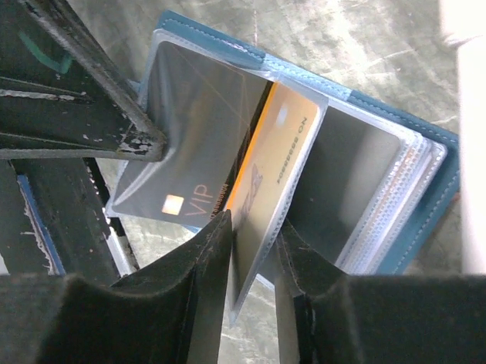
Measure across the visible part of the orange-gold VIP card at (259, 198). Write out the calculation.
Real size ≈ 7.9 cm
Endpoints: (229, 278), (300, 93)
Size in the image = √((300 − 229)² + (278 − 93)²) = 198 px
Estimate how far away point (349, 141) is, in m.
0.129
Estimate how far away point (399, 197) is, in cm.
13.1
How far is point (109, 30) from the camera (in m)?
0.192
